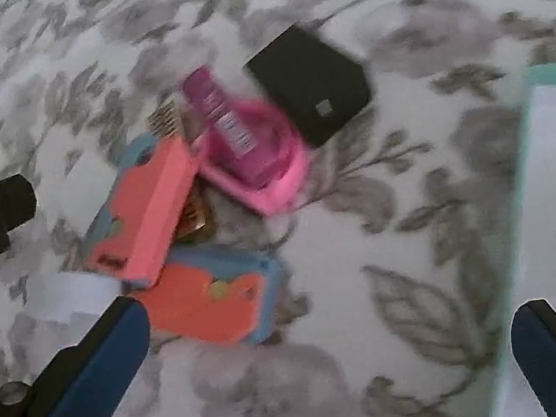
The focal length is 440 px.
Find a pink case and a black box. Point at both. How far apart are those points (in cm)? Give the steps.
Pink case: at (252, 145), depth ≈ 19.6 cm
Black box: at (311, 93), depth ≈ 19.6 cm
Difference in the image plane ≈ 3.5 cm
Depth difference = 19.6 − 19.6 = 0.0 cm
Distance = √(difference in the image plane² + depth difference²) = √(3.5² + 0.0²) = 3.5 cm
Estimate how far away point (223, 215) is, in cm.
21.5
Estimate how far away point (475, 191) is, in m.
0.189
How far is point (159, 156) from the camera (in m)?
0.193
